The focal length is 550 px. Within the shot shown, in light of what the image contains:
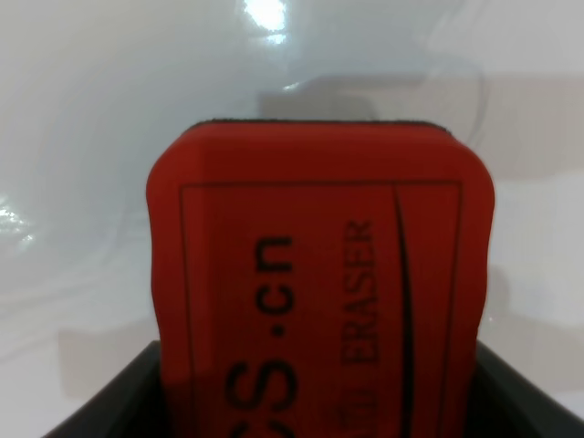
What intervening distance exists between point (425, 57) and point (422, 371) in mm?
89

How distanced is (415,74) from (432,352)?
0.281 feet

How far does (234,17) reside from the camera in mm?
144

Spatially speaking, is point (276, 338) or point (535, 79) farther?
point (535, 79)

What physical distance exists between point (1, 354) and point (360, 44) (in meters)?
0.139

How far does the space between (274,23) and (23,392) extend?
13.4cm

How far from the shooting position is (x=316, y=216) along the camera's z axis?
0.279 ft

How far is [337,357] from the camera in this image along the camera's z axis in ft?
0.294

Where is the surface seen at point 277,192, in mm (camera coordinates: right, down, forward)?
(-3, -5, 84)

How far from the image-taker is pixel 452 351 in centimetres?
9.1

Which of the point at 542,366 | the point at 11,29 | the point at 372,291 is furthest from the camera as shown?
the point at 542,366

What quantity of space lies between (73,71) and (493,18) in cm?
11.1

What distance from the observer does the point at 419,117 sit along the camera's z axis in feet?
0.502

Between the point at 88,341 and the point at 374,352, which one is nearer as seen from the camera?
the point at 374,352

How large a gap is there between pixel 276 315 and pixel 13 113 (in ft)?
0.344

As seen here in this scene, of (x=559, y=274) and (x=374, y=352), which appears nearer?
(x=374, y=352)

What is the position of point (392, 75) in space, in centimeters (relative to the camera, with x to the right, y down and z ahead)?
(2.6, -3.9, 14.9)

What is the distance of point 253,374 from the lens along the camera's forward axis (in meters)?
0.090

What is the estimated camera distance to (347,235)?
0.282 ft

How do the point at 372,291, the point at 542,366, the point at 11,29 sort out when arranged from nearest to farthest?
the point at 372,291 → the point at 11,29 → the point at 542,366

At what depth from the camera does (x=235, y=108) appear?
0.492ft

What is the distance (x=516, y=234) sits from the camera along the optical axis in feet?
0.530

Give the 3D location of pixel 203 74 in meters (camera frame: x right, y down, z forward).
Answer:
(-0.025, -0.039, 0.147)
